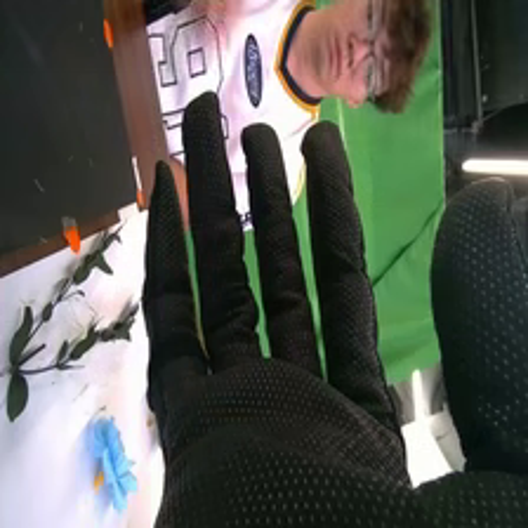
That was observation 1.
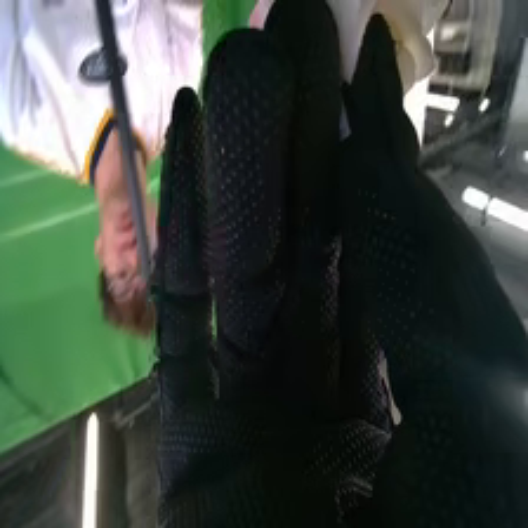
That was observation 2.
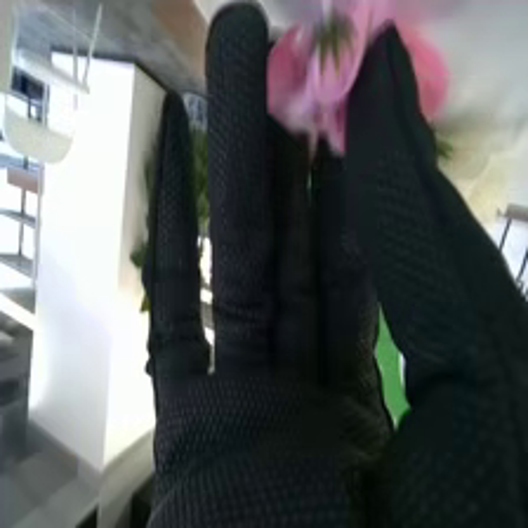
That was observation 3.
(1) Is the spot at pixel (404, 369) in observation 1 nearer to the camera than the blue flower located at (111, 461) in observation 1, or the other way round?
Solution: The blue flower located at (111, 461) in observation 1
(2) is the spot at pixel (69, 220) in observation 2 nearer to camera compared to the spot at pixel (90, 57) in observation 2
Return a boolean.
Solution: False
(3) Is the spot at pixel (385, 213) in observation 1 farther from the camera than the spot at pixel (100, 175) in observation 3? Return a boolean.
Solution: False
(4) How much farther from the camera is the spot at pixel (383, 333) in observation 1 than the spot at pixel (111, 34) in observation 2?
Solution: 40.9 inches
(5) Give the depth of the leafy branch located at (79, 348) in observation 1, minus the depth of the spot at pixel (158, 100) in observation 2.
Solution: -18.5 inches
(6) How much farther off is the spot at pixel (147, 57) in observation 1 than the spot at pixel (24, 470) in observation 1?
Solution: Approximately 10.4 inches
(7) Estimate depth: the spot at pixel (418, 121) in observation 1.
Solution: Approximately 50.7 inches
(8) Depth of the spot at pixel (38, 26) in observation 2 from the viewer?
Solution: Approximately 21.4 inches
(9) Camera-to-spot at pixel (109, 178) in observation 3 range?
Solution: Approximately 98.7 inches
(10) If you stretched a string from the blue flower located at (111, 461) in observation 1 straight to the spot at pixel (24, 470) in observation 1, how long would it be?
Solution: Approximately 2.4 inches
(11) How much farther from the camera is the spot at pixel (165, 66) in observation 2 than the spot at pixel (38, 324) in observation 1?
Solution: 19.3 inches
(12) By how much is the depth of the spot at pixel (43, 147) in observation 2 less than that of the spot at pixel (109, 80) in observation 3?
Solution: 76.8 inches
